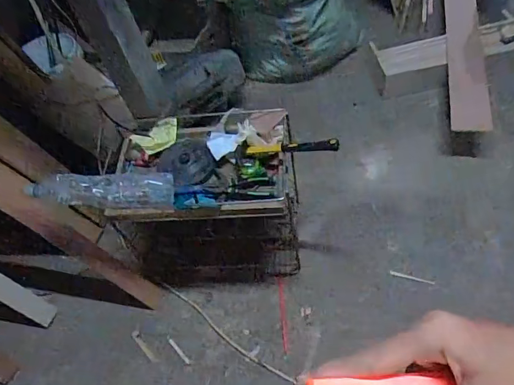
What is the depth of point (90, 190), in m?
0.930
